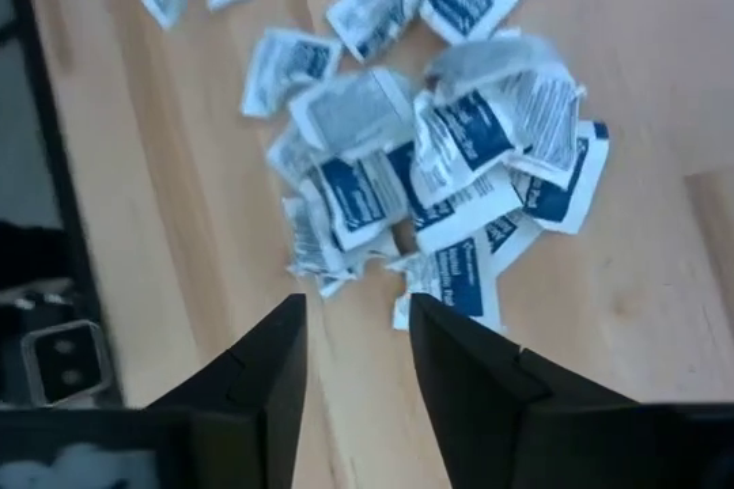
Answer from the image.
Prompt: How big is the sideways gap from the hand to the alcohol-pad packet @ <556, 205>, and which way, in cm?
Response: right: 8 centimetres

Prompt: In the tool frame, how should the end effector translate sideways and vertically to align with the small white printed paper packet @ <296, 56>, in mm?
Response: left: 25 millimetres, up: 66 millimetres

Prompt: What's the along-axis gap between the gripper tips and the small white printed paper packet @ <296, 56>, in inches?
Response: ~6 inches

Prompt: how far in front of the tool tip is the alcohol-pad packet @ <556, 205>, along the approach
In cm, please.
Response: ~8 centimetres

